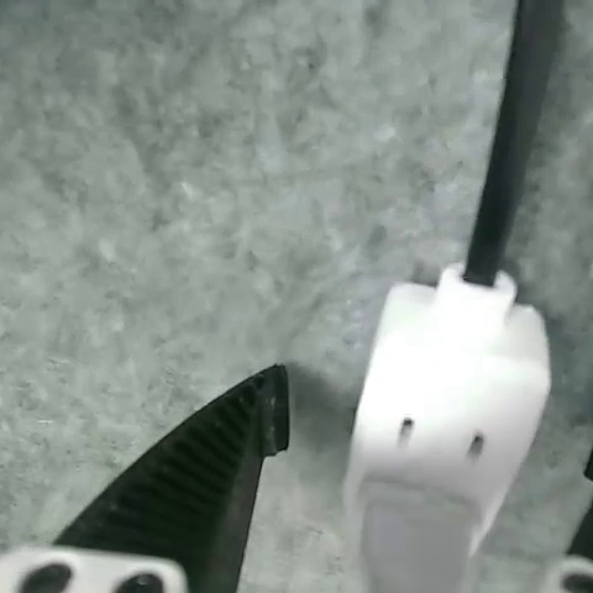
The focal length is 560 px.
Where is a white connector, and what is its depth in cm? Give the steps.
Location: (457, 377)
Endpoints: (357, 413), (526, 455)
Apparent span = sqrt((526 - 357)^2 + (455 - 413)^2) = 174 px
Real span: about 3.0 cm
Distance from the camera = focal length * real span / apparent span = 560 * 3.0 / 174 = 9.7 cm
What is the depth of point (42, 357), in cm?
13.2
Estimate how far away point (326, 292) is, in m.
0.11
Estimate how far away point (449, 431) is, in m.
0.10
